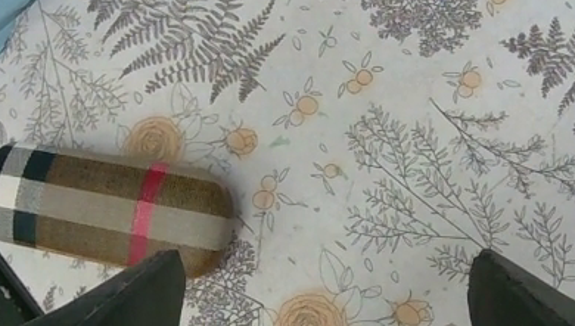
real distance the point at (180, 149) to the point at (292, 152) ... 70 mm
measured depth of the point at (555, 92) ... 339 mm
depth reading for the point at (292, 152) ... 370 mm
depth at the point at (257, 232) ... 363 mm
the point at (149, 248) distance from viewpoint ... 340 mm
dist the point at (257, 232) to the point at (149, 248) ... 60 mm
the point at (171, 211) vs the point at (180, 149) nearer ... The point at (171, 211)
